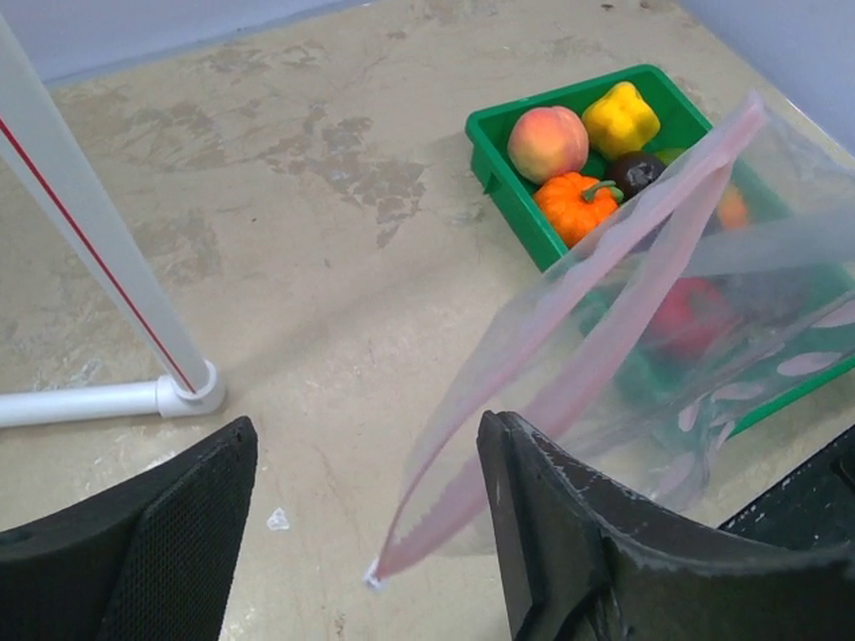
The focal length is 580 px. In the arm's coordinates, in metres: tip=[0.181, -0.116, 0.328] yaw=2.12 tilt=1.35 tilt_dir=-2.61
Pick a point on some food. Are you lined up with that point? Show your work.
Food: pixel (579, 203)
Spot straight below the gripper: (363, 563)
Gap right in the picture: about 0.189 m
Gap up in the picture: about 0.307 m
Picture right, in the arm's axes = (cos(yaw), sin(yaw)) = (cos(2.12), sin(2.12)) = (-0.522, 0.853)
Picture up, in the arm's axes = (-sin(yaw), cos(yaw)) = (-0.853, -0.522)
Move = gap right * picture right + gap up * picture up = 0.189 * (-0.522, 0.853) + 0.307 * (-0.853, -0.522) = (-0.361, 0.001) m
Goal = tip + move = (0.181, -0.116) + (-0.361, 0.001) = (-0.180, -0.115) m
Length of the move = sqrt((-0.361)^2 + 0.001^2) = 0.361 m
Lined up (within 0.02 m)? 0.361 >= 0.02, so no
